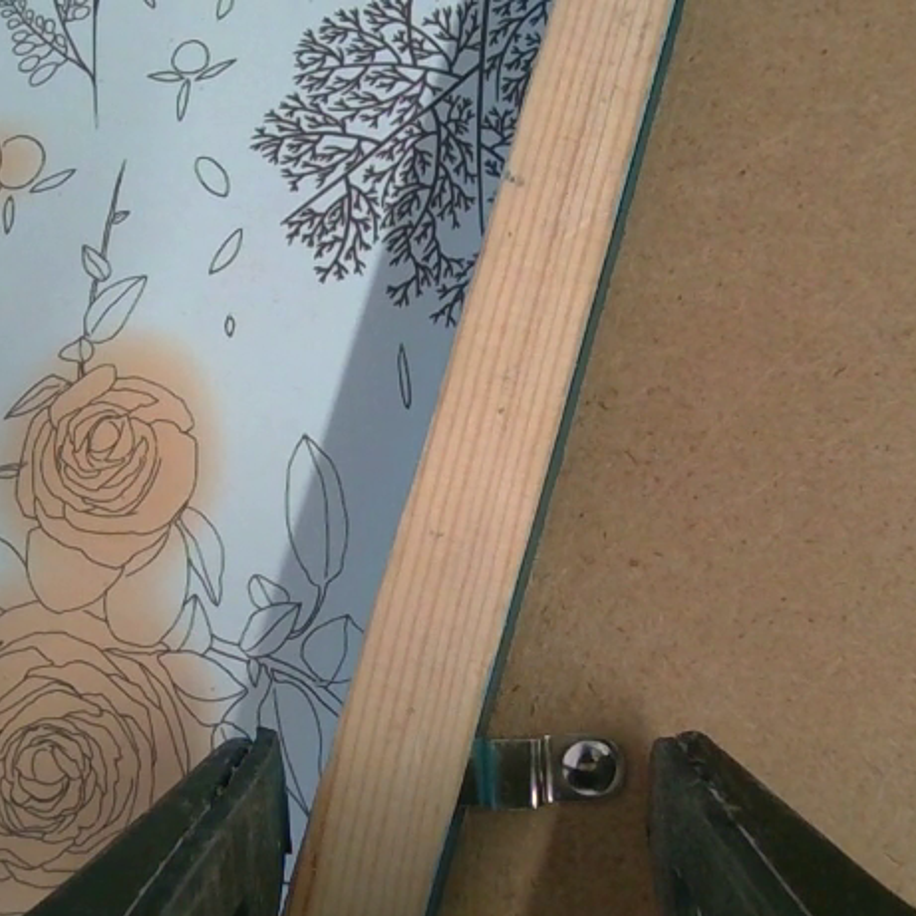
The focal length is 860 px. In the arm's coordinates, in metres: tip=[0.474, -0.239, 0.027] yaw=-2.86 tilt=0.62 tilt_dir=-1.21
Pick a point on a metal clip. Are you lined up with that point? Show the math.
Metal clip: pixel (529, 773)
Where the gripper would land if it went straight down: (465, 785)
Error right in the image ≈ 0.007 m
Error up in the image ≈ 0.000 m
Image right, in the arm's axes = (cos(yaw), sin(yaw)) = (cos(-2.86), sin(-2.86)) = (-0.961, -0.278)
Image up, in the arm's axes = (-sin(yaw), cos(yaw)) = (0.278, -0.961)
Move = error right × image right + error up × image up = 0.007 × (-0.961, -0.278) + 0.000 × (0.278, -0.961) = (-0.007, -0.002) m
Target = tip + move = (0.474, -0.239) + (-0.007, -0.002) = (0.467, -0.241) m
Length of the move = √((-0.007)² + (-0.002)²) = 0.007 m
Lined up (within 0.02 m)? 0.007 < 0.02, so yes
